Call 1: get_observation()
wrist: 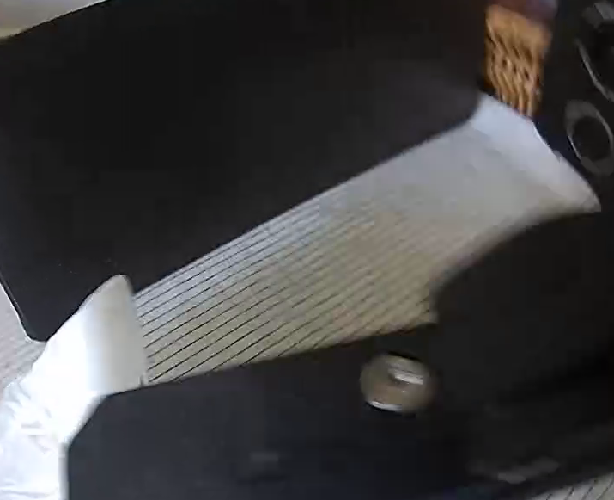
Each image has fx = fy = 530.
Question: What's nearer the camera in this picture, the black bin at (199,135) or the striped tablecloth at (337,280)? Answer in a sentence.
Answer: Between the striped tablecloth at (337,280) and the black bin at (199,135), the nearer to the camera turns out to be the black bin.

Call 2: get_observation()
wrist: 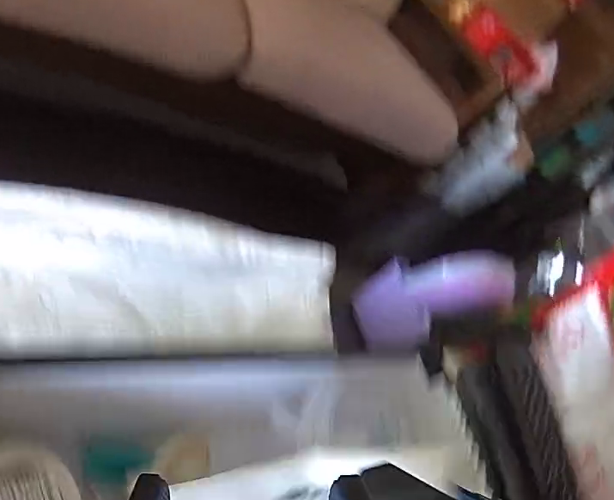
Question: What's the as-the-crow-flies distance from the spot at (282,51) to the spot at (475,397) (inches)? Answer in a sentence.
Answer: The distance of the spot at (282,51) from the spot at (475,397) is about 28.0 inches.

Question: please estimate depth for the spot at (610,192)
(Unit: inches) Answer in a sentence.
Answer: The spot at (610,192) sits 101.5 inches from the camera.

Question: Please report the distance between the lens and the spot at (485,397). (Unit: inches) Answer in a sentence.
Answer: The z-distance from the camera to the spot at (485,397) is 12.6 inches.

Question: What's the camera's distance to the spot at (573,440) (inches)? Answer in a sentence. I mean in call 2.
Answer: The z-distance from the camera to the spot at (573,440) is 13.7 inches.

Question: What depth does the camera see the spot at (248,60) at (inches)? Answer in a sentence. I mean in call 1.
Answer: From the lens, the spot at (248,60) is about 7.5 inches away.

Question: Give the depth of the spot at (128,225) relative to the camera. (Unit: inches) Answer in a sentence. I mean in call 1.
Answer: From where the picture was taken, the spot at (128,225) is about 7.7 inches away.

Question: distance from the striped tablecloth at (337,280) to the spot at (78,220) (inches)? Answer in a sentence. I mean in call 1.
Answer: The distance of the striped tablecloth at (337,280) from the spot at (78,220) is about 4.5 inches.

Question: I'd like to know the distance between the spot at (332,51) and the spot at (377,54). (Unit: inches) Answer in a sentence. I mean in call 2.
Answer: The spot at (332,51) and the spot at (377,54) are 8.2 inches apart.

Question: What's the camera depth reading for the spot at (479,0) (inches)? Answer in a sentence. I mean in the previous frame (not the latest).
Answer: The camera sees the spot at (479,0) at a depth of 10.5 inches.

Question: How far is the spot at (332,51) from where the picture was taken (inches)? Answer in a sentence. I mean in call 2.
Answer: The camera is separated from the spot at (332,51) by 37.7 inches.

